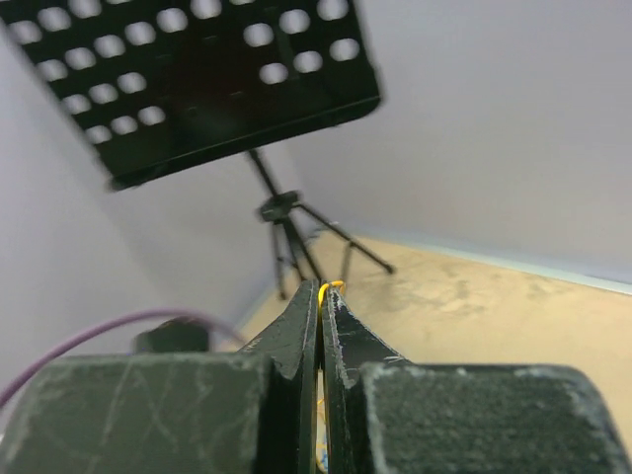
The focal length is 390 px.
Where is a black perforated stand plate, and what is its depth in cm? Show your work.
Position in the image: (174, 86)
Opposite edges: (54, 94), (378, 94)
Size in pixels = 378 − 54 = 324 px
Real size ≈ 40.5 cm
Distance = focal length × real size / size in pixels = 390 × 40.5 / 324 = 48.8 cm
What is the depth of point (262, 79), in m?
0.453
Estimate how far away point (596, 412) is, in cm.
3.1
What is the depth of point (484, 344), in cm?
65.0
